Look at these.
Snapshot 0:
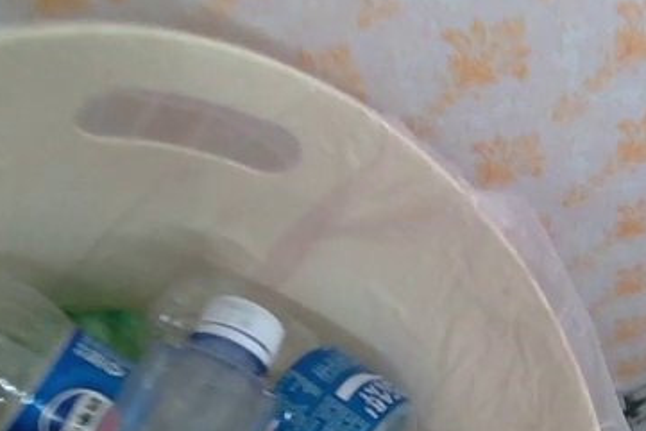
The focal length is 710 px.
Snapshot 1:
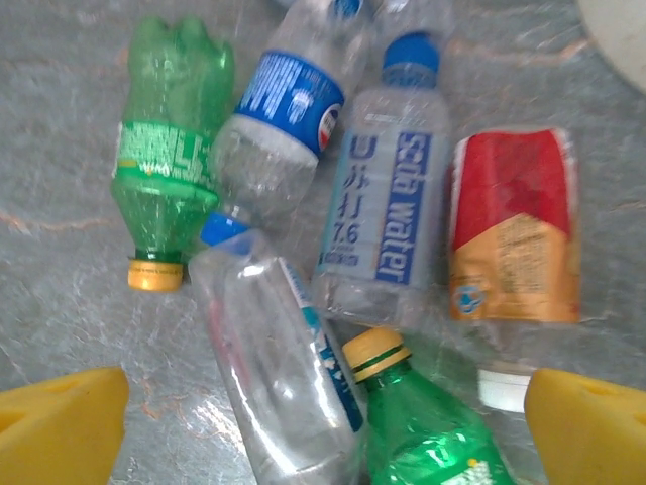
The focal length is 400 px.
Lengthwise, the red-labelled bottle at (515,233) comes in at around 13.3 centimeters.
